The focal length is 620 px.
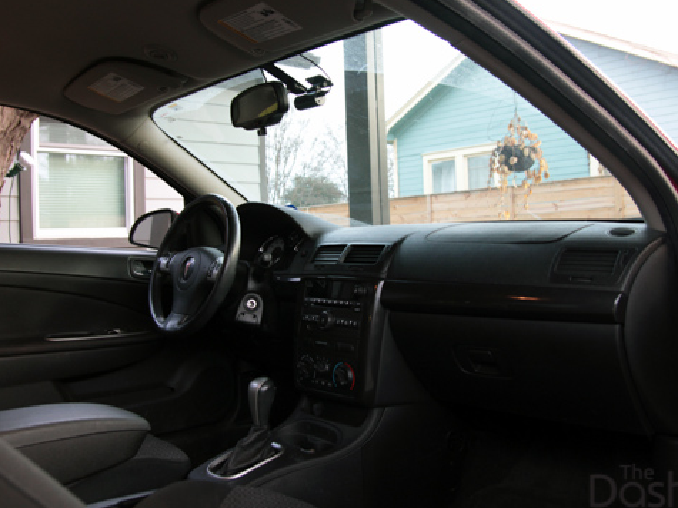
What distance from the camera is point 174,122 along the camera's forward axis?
271cm

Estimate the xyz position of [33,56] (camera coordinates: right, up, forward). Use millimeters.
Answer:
(-1039, 673, 2124)

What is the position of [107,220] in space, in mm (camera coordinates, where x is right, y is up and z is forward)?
(-1705, 249, 4620)

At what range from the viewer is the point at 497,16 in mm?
1012

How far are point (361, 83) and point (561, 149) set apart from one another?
39.5 inches

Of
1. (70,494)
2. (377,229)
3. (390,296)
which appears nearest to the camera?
(70,494)

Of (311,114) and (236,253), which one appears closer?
(236,253)

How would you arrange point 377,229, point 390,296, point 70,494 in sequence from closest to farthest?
point 70,494
point 390,296
point 377,229

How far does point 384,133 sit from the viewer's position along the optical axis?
2.64 meters

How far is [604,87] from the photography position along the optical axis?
3.86 feet

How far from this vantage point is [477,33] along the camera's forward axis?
1026mm

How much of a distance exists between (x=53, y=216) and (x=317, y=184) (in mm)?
2522

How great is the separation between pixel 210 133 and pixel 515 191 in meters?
1.47

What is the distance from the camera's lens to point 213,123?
2795mm

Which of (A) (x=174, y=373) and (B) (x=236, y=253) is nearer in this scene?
(B) (x=236, y=253)

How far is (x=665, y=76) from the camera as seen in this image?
1846 mm

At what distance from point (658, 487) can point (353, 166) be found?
1.74 metres

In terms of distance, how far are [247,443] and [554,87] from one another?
1392 millimetres

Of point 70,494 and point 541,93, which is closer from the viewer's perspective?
point 70,494

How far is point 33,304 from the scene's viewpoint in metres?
2.40

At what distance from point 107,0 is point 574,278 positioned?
4.91 ft

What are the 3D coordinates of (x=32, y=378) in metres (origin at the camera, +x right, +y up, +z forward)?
(-1.12, -0.45, 2.29)

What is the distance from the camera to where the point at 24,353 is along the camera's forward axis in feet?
7.54
